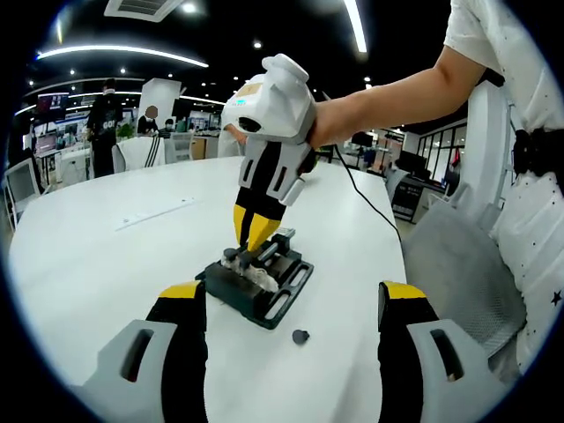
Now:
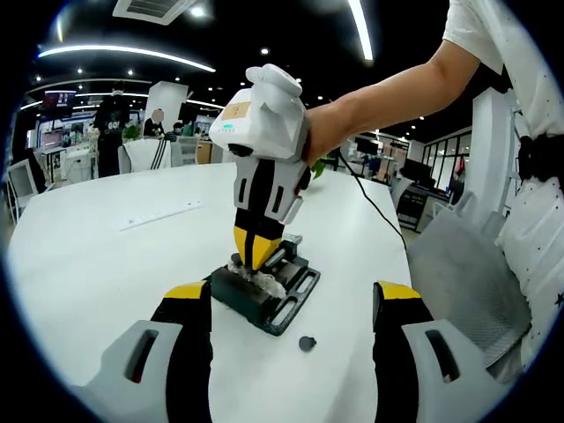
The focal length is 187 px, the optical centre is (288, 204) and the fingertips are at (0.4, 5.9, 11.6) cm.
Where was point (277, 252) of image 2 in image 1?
[269, 246]
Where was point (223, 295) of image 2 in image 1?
[217, 290]
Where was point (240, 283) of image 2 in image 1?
[233, 278]
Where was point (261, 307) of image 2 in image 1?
[254, 301]
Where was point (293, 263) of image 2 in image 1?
[285, 257]
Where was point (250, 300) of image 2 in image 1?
[243, 295]
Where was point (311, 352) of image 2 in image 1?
[305, 346]
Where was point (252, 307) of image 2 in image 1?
[245, 301]
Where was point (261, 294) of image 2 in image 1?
[253, 288]
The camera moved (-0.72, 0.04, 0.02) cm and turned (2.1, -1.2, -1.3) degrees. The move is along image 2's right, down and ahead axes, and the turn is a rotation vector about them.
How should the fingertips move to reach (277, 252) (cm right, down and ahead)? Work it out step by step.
Same point in image 1: (269, 246)
Lens distortion: small
With the camera's turn undone = (269, 246) rotated by (-2.1, 1.2, 1.3) degrees = (272, 253)
Disparity in x = 272 − 277 = -5 px, too small to triangulate
Depth by eye ≈ 30.4 cm
Right of the camera = (x − centre x) × depth ÷ focal length = (277 − 288) × 30.4 ÷ 187 = -1.8 cm
Down from the camera = (y − centre y) × depth ÷ focal length = (252 − 204) × 30.4 ÷ 187 = 7.8 cm
From the fingertips = (right, down, depth) − fingertips = (-1.8, 7.8, 30.4) − (0.4, 5.9, 11.6) = (-2.2, 1.9, 18.8) cm
If I closed now, would that point be between the fingertips? no
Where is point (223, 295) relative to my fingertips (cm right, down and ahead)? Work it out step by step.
Same point in image 1: (217, 290)
Lens distortion: too large to triangulate
Depth by eye ≈ 20.7 cm
Right of the camera ≈ -8.3 cm
Down from the camera ≈ 11.5 cm
From the fingertips = (right, down, depth) − fingertips = (-8.3, 11.5, 20.7) − (0.4, 5.9, 11.6) = (-8.7, 5.6, 9.1) cm
If I closed now, would that point be between the fingertips? no
